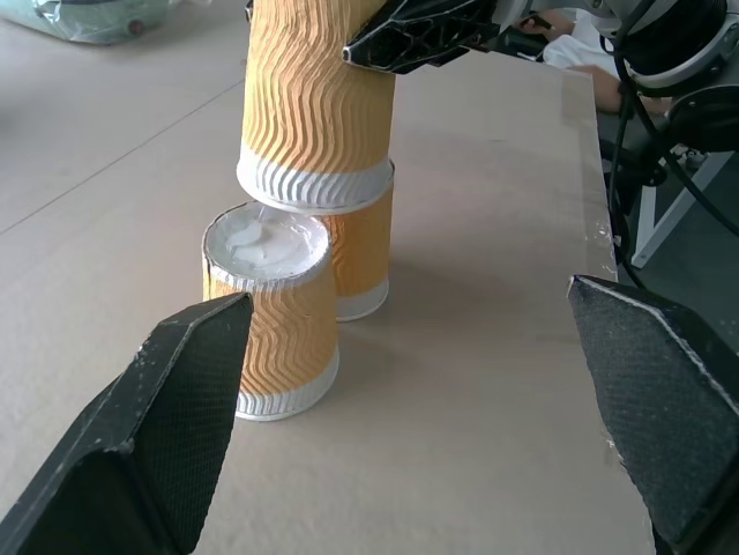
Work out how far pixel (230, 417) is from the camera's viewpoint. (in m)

I'd estimate 0.086 meters.

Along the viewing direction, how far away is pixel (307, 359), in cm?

It's about 20.6 centimeters away.

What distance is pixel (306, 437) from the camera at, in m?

0.221 meters from the camera.

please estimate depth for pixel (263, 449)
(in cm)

It's roughly 21.5 centimeters from the lens.

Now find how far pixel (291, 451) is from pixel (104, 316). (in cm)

Looks like 13.4 centimeters.

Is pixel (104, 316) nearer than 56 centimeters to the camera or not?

Yes.

